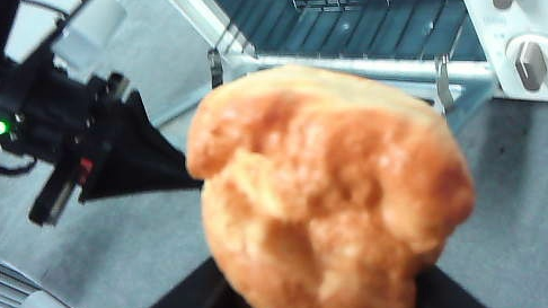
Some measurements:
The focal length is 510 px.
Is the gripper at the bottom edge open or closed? Open, around the item
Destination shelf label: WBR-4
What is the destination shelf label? WBR-4
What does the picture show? A golden-brown piece of bread or pastry is close to the camera, with a black robotic gripper at the left and an open, oven-like white appliance with a rack behind it.
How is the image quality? The image is somewhat blurry and grainy, with bright lighting.
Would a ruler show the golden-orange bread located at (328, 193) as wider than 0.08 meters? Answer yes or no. no
